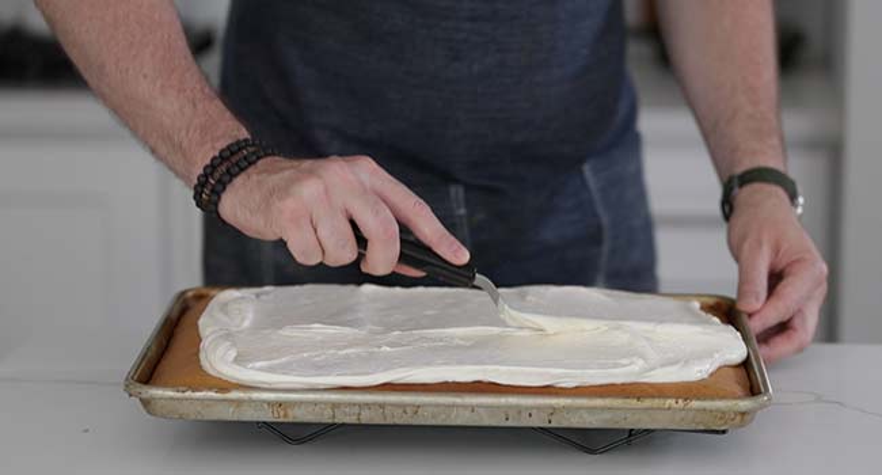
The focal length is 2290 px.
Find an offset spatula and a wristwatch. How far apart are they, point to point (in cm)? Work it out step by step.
Offset spatula: at (436, 265), depth ≈ 172.7 cm
Wristwatch: at (760, 178), depth ≈ 204.8 cm
Difference in the image plane ≈ 29.9 cm
Depth difference = 204.8 - 172.7 = 32.1 cm
Straight-line distance = √(difference in the image plane² + depth difference²) = √(29.9² + 32.1²) = 43.9 cm
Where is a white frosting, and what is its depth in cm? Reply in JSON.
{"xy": [456, 337], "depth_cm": 174.4}
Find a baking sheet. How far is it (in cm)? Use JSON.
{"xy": [445, 396], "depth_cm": 159.7}
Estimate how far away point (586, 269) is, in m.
2.26
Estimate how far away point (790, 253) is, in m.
1.93
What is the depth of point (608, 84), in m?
2.25
